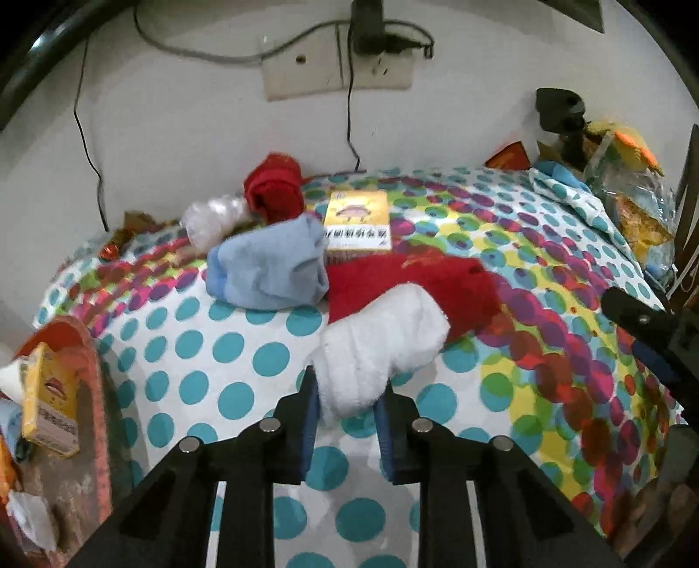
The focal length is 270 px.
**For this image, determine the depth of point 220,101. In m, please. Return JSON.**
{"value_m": 0.219}

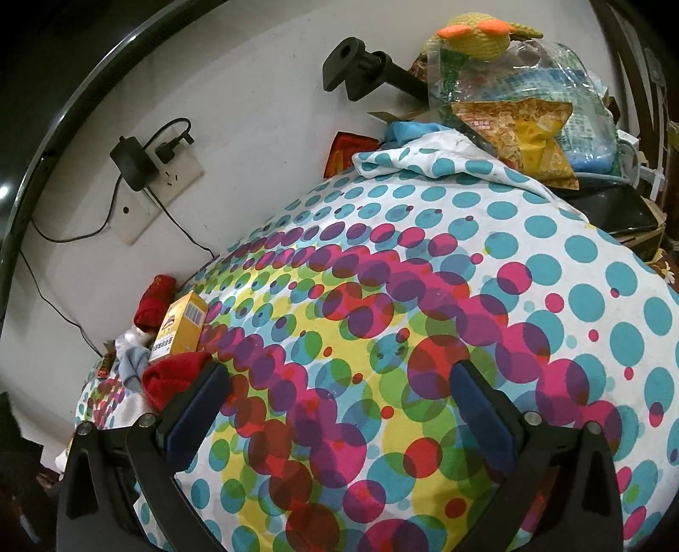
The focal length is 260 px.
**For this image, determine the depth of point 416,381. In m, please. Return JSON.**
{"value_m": 0.122}

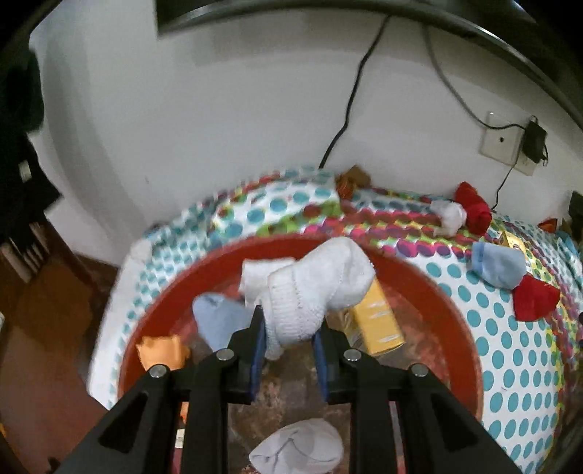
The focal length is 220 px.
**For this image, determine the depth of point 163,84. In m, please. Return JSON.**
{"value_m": 0.297}

